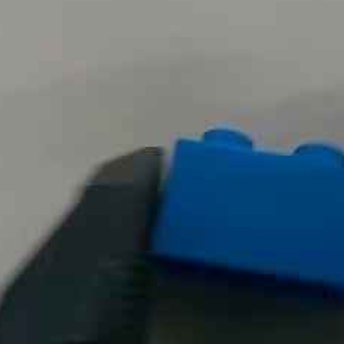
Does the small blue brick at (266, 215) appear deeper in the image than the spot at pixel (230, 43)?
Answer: No
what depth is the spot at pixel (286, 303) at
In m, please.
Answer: 0.091m
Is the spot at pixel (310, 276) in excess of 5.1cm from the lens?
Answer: Yes
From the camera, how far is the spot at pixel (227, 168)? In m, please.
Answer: 0.093m
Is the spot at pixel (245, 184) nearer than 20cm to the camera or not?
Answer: Yes
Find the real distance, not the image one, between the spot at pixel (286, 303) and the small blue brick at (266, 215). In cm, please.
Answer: 1.4cm
